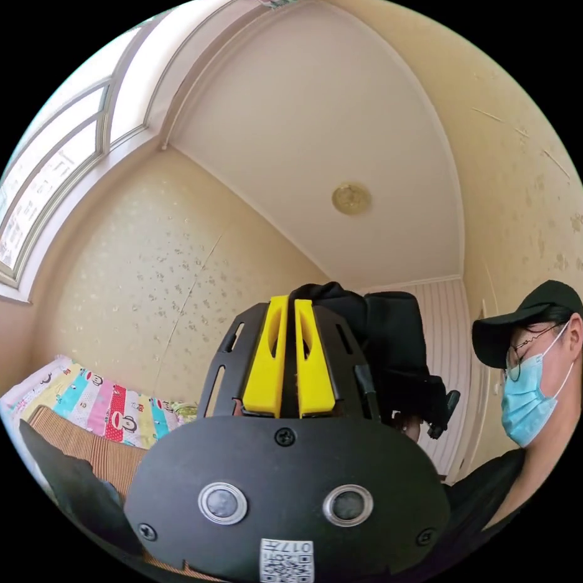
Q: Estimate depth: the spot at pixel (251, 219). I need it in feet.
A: About 6.7 ft
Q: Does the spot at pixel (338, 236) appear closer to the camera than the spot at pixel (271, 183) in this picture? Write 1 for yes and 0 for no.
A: 0
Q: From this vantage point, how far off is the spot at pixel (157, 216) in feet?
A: About 4.3 ft
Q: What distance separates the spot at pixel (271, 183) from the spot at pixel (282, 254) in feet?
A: About 3.0 ft
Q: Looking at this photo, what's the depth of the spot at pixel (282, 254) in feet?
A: About 7.5 ft
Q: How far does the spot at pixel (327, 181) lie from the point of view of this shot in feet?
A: About 5.1 ft
